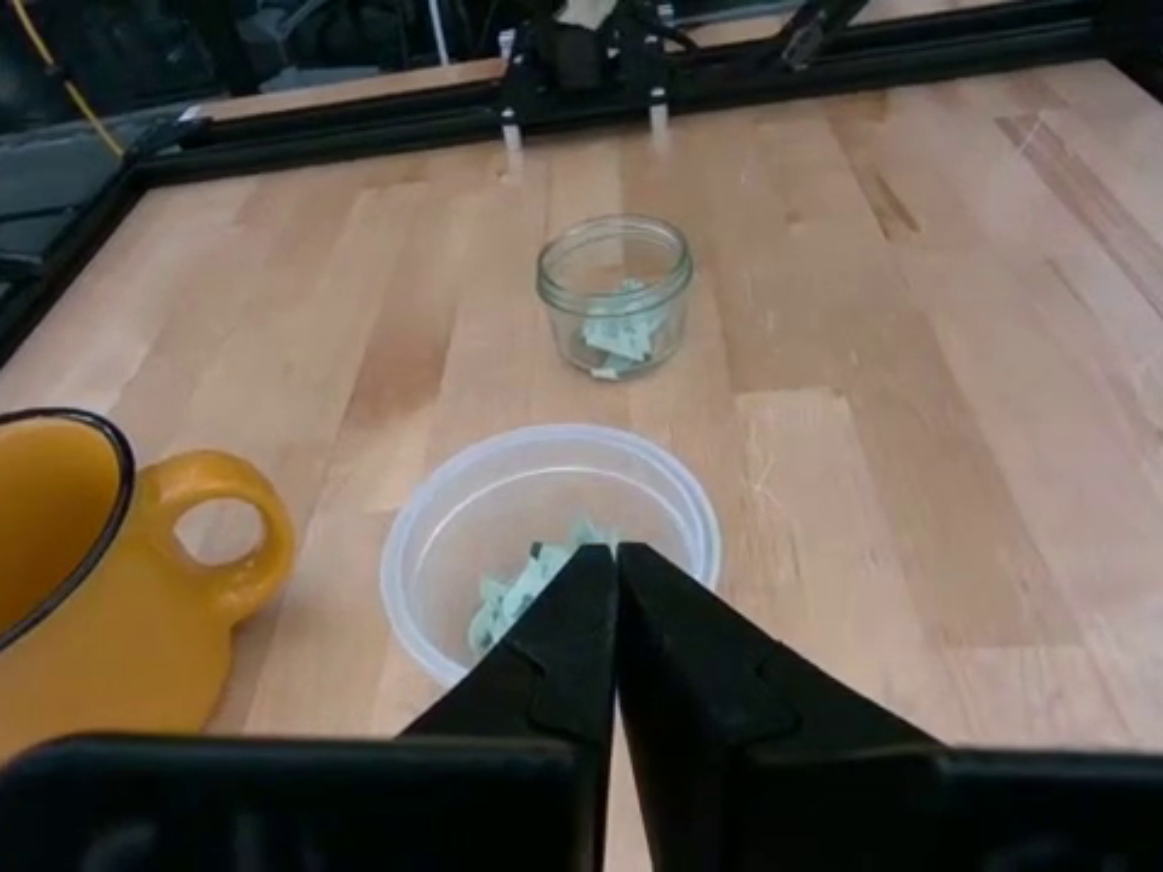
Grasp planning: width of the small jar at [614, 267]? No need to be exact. 0.07 meters.
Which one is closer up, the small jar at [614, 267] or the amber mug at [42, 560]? The amber mug.
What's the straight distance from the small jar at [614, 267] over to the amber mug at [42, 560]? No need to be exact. 0.28 meters.
